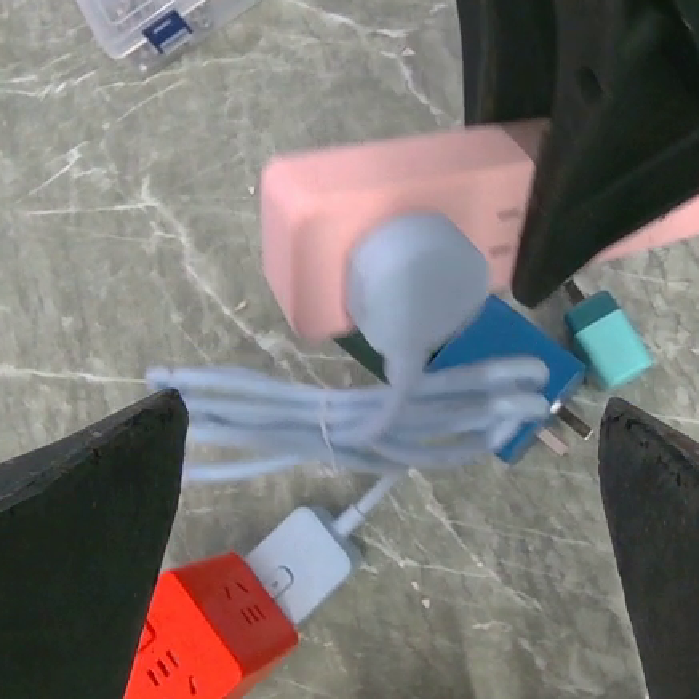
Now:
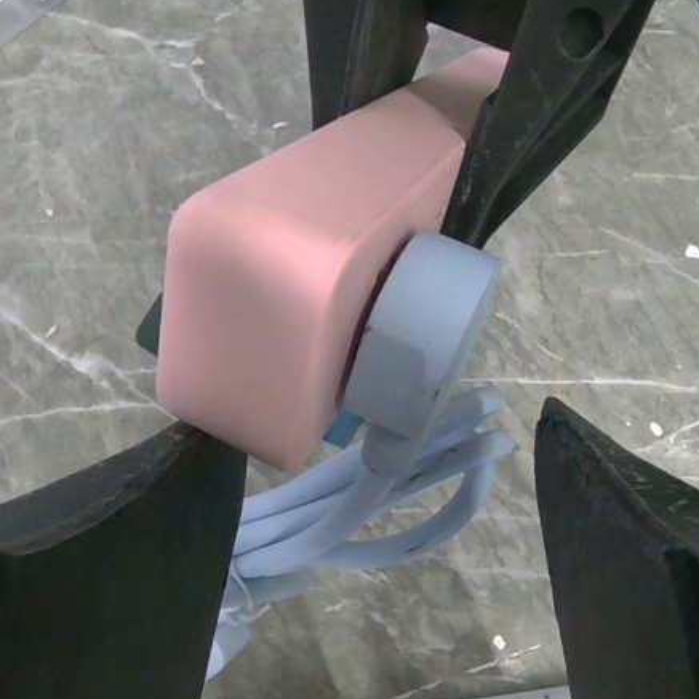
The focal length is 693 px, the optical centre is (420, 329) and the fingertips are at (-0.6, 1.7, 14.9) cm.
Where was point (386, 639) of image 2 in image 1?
[532, 668]
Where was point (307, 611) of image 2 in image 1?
[456, 624]
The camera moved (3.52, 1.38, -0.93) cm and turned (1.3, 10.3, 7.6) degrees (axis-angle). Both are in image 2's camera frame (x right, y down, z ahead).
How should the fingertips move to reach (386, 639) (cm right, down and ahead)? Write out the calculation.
Same point in image 1: (532, 668)
Lens distortion: small
Without the rotation = (532, 668) rotated by (-1.3, -10.3, -7.6) degrees = (452, 672)
Shift in x = 452 − 386 = 66 px
Pixels from centre = 452 − 420 = 32 px
Depth = (focal length × move right − pixels from centre × move ahead) / shift = (693 × 3.52 − 32 × (-0.93)) / 66 = (2439.36 − (-29.76)) / 66 = 2469.12 / 66 = 37.4 cm
Right of the camera = (x − centre x) × depth / focal length = (386 − 420) × 37.4 / 693 = -1.8 cm
Down from the camera = (y − centre y) × depth / focal length = (639 − 329) × 37.4 / 693 = 16.7 cm
Offset = (right, down, depth) − fingertips = (-1.8, 16.7, 37.4) − (-0.6, 1.7, 14.9) = (-1.2, 15.0, 22.5) cm
Between the fingers? no
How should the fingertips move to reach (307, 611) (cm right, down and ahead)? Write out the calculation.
Same point in image 1: (456, 624)
Lens distortion: small
Without the rotation = (456, 624) rotated by (-1.3, -10.3, -7.6) degrees = (371, 644)
Shift in x = 371 − 307 = 64 px
Pixels from centre = 371 − 420 = -49 px
Depth = (focal length × move right − pixels from centre × move ahead) / shift = (693 × 3.52 − (-49) × (-0.93)) / 64 = (2439.36 − 45.57) / 64 = 2393.79 / 64 = 37.4 cm
Right of the camera = (x − centre x) × depth / focal length = (307 − 420) × 37.4 / 693 = -6.1 cm
Down from the camera = (y − centre y) × depth / focal length = (611 − 329) × 37.4 / 693 = 15.2 cm
Offset = (right, down, depth) − fingertips = (-6.1, 15.2, 37.4) − (-0.6, 1.7, 14.9) = (-5.5, 13.5, 22.5) cm
Between the fingers? no
